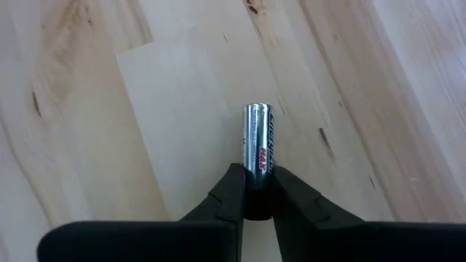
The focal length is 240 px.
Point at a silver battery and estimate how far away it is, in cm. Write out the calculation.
Position in the image: (258, 113)
Edges: (258, 103), (258, 189)
Apparent span = 189 − 103 = 86 px
Real span ≈ 3.3 cm
Distance from the camera = focal length × real span / apparent span = 240 × 3.3 / 86 = 9.2 cm
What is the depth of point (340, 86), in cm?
10.6
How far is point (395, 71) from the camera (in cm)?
10.7
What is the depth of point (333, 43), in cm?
10.8
